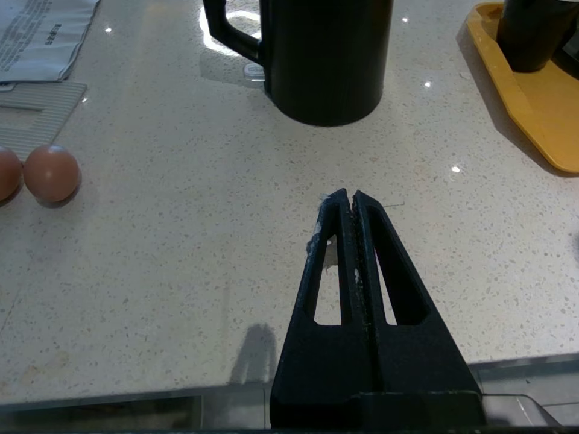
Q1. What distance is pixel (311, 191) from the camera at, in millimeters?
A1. Roughly 385 mm.

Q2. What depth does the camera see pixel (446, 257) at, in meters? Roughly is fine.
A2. Roughly 0.34 m.

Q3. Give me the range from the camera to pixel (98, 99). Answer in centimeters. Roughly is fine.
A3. Roughly 47 cm.

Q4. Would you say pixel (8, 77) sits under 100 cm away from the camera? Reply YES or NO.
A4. YES.

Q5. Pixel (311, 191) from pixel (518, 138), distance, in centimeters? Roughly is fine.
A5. Roughly 24 cm.

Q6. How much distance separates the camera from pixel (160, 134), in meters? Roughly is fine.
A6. Roughly 0.43 m.

